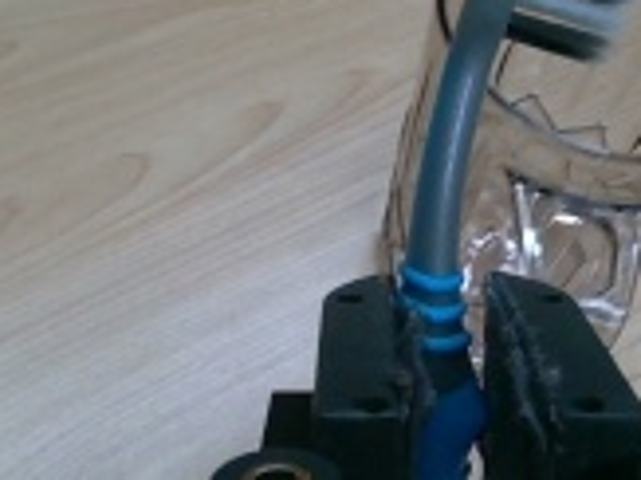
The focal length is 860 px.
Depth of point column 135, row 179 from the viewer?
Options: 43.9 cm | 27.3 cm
27.3 cm
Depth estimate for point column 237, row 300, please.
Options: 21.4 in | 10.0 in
10.0 in
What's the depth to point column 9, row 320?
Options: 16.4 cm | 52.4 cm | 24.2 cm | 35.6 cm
24.2 cm
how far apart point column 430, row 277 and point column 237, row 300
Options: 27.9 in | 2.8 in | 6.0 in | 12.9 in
6.0 in
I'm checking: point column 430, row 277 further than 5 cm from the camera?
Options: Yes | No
Yes
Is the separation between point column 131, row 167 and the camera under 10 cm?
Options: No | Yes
No
